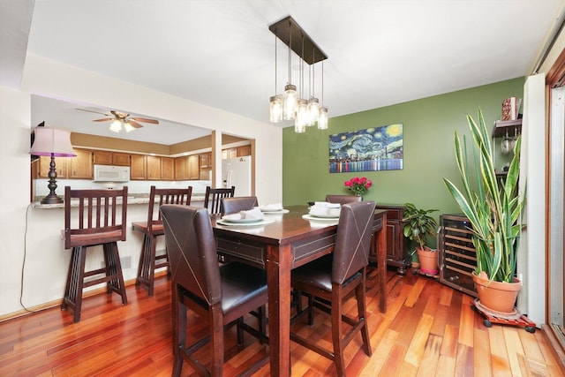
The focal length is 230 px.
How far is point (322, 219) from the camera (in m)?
1.600
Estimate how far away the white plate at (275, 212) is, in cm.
199.6
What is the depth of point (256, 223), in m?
1.395
